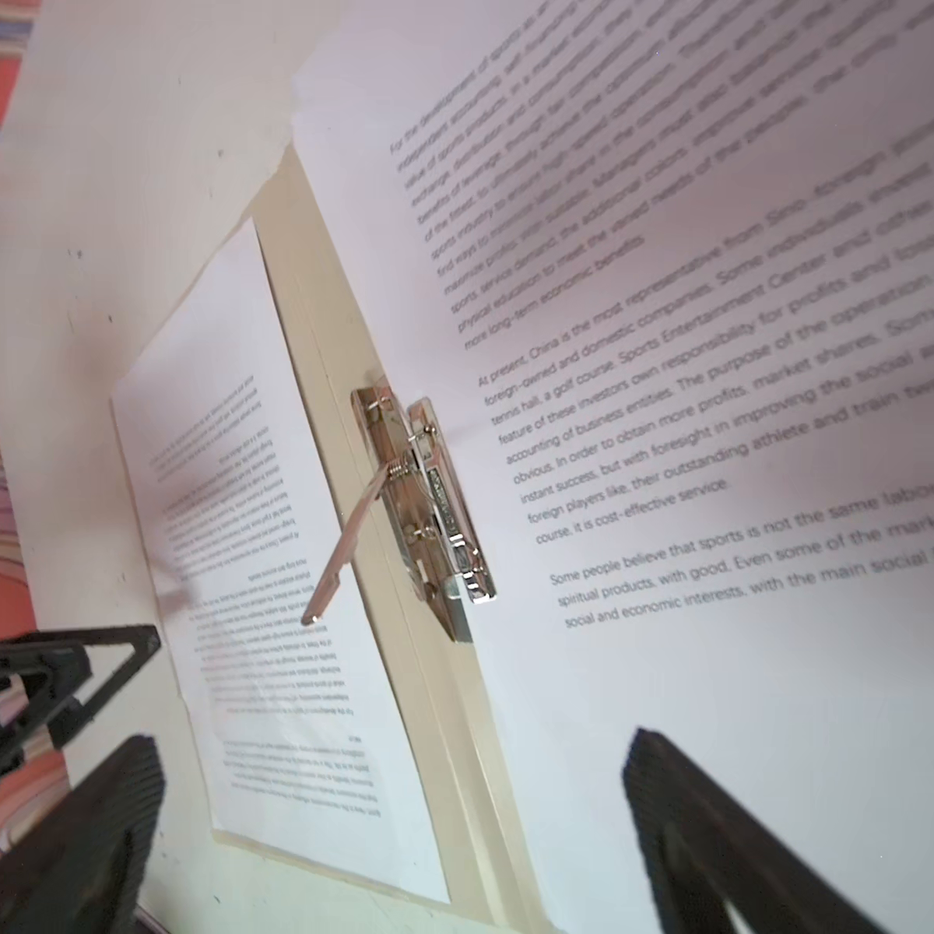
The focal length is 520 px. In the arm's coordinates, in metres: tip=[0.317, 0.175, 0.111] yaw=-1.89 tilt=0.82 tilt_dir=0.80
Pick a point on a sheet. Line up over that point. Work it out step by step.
Sheet: pixel (303, 744)
Spot straight below the gripper: (595, 604)
Offset right in the image ≈ -0.151 m
Offset up in the image ≈ -0.114 m
Image right, in the arm's axes = (cos(yaw), sin(yaw)) = (cos(-1.89), sin(-1.89)) = (-0.314, -0.949)
Image up, in the arm's axes = (-sin(yaw), cos(yaw)) = (0.949, -0.314)
Move = offset right × image right + offset up × image up = -0.151 × (-0.314, -0.949) + (-0.114) × (0.949, -0.314) = (-0.061, 0.179) m
Target = tip + move = (0.317, 0.175) + (-0.061, 0.179) = (0.256, 0.354) m
Length of the move = √((-0.061)² + 0.179²) = 0.189 m
Lined up before the move (within 0.02 m)? 0.189 ≥ 0.02, so no
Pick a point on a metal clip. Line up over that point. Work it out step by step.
Metal clip: pixel (417, 488)
Spot straight below the gripper: (595, 604)
Offset right in the image ≈ -0.070 m
Offset up in the image ≈ 0.025 m
Image right, in the arm's axes = (cos(yaw), sin(yaw)) = (cos(-1.89), sin(-1.89)) = (-0.314, -0.949)
Image up, in the arm's axes = (-sin(yaw), cos(yaw)) = (0.949, -0.314)
Move = offset right × image right + offset up × image up = -0.070 × (-0.314, -0.949) + 0.025 × (0.949, -0.314) = (0.046, 0.059) m
Target = tip + move = (0.317, 0.175) + (0.046, 0.059) = (0.363, 0.234) m
Length of the move = √(0.046² + 0.059²) = 0.075 m
Lined up before the move (within 0.02 m)? 0.075 ≥ 0.02, so no
